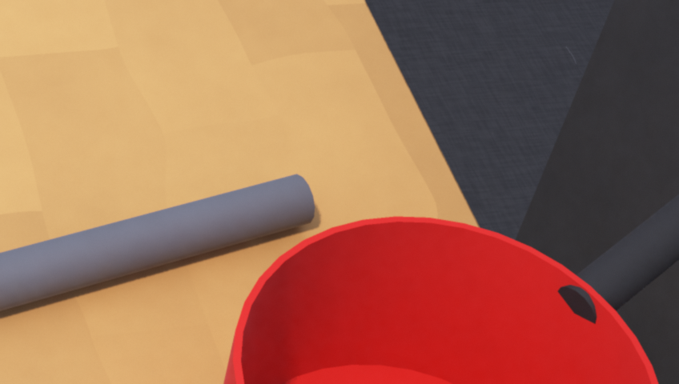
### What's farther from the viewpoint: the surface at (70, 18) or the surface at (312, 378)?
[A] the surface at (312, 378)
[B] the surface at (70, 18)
B

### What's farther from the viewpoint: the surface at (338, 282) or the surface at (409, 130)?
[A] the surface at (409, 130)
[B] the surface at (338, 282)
A

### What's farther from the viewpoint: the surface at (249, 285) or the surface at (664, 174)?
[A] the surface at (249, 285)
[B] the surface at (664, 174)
B

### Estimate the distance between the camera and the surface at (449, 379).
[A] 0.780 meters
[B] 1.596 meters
A

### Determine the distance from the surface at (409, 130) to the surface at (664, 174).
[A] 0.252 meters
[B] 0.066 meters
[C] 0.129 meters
A

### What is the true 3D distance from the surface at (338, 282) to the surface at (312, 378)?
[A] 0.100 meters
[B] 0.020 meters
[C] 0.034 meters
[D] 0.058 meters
D

